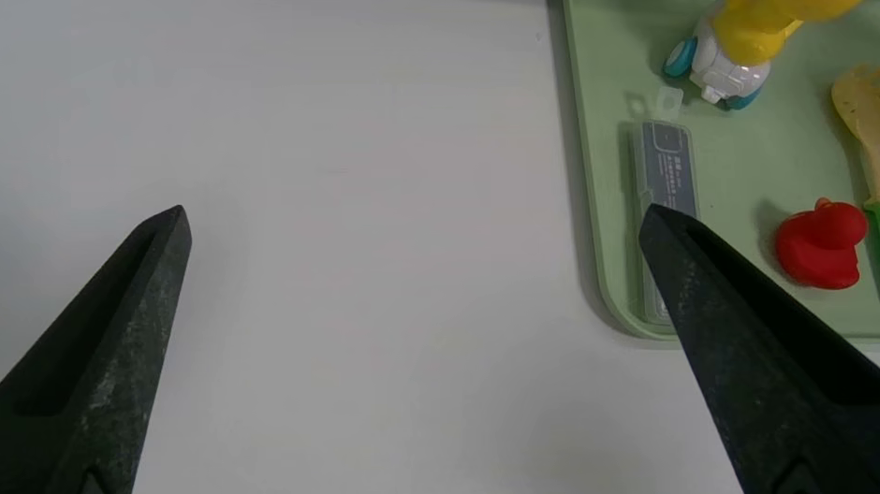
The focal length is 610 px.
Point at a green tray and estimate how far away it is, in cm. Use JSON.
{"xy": [776, 150], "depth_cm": 39.7}
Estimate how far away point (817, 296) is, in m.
0.369
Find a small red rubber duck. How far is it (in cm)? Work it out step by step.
Pixel: (817, 237)
Opposite edges: (812, 285), (827, 200)
Span in the image = √((827 − 812)² + (285 − 200)²) = 86 px
Physical span ≈ 5.1 cm
Distance = focal length × physical span ÷ span in the image = 610 × 5.1 ÷ 86 = 36.2 cm
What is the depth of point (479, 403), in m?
0.316
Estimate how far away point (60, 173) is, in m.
0.316
